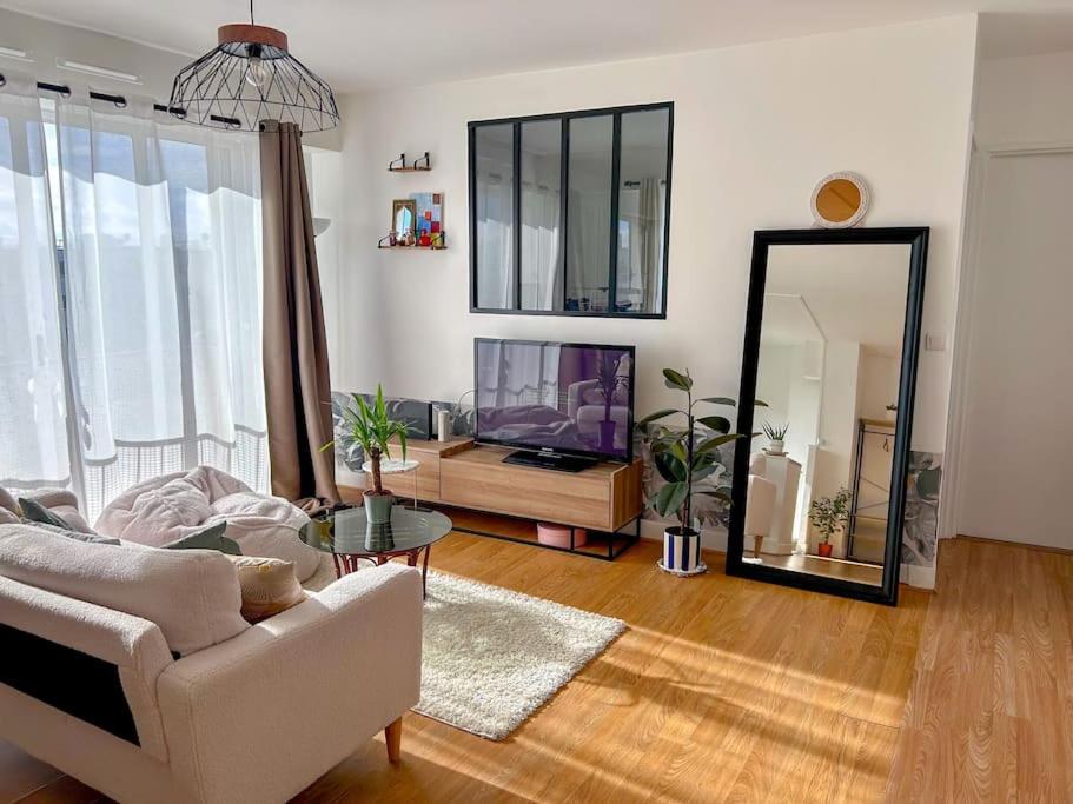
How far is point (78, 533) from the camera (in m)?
2.34
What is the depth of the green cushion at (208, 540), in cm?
234.0
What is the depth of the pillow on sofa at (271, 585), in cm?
211.5
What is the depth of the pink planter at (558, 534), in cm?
438.7
